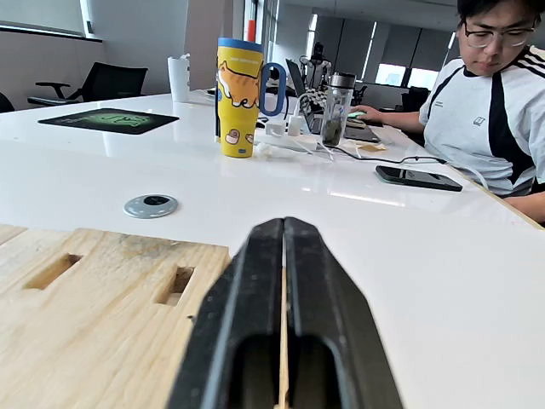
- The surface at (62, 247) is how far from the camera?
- 19.4 centimetres
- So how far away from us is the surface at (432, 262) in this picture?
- 28.3 centimetres
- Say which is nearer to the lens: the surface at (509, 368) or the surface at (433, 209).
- the surface at (509, 368)
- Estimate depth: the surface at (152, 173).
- 40.3 centimetres
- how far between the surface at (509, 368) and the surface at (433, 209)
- 27.9 centimetres
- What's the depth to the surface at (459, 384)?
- 16.5 centimetres
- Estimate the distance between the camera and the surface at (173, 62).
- 104.4 centimetres
